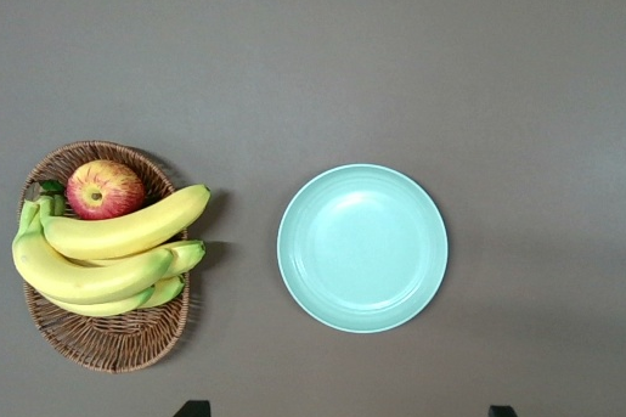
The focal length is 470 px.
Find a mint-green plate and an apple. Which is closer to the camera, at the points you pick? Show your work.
Mint-green plate: pixel (364, 242), depth ≈ 56.8 cm
Apple: pixel (103, 190), depth ≈ 50.4 cm
Depths: 50.4 < 56.8
Closer to the camera: apple
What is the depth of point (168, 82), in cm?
55.3
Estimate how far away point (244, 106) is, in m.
0.553
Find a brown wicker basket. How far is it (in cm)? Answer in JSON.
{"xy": [128, 342], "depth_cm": 59.4}
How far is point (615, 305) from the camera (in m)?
0.568
